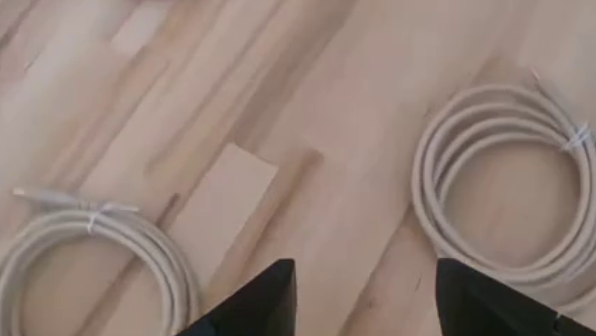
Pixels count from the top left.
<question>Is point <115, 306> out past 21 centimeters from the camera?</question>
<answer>Yes</answer>
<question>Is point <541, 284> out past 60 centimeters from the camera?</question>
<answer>No</answer>
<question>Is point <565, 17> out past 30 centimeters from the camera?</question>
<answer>Yes</answer>
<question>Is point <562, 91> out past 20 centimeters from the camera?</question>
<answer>Yes</answer>
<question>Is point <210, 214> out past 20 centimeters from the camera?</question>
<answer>Yes</answer>
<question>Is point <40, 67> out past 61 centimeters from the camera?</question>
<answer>No</answer>
